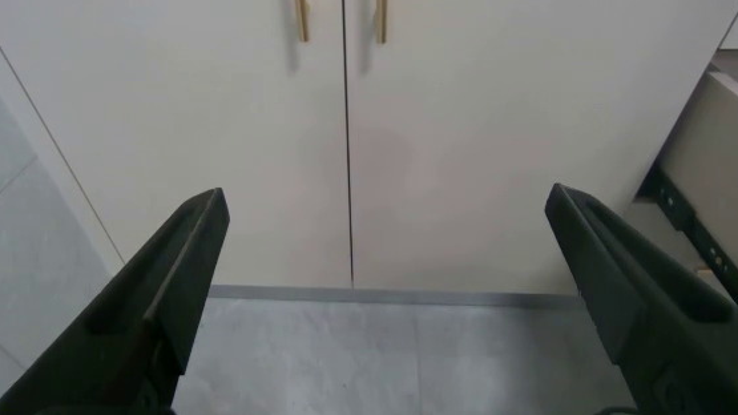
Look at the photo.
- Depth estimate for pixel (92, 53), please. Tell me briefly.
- Estimated at 50.6 centimeters.
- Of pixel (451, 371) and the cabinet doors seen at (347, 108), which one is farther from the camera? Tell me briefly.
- Pixel (451, 371), by depth.
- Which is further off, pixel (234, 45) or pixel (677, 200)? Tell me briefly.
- Pixel (677, 200) is the more distant one.
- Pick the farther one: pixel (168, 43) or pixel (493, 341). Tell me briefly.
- Pixel (493, 341) is deeper.
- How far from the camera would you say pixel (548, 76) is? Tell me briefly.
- Approximately 52.6 centimeters.
